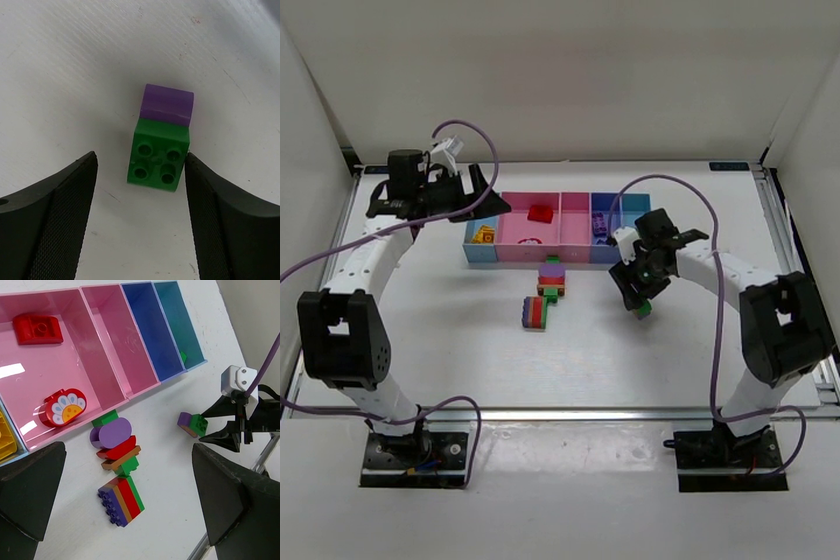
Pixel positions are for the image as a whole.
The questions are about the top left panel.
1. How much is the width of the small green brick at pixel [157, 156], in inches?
That'd be about 1.2 in.
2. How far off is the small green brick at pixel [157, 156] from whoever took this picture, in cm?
Its depth is about 14.2 cm.
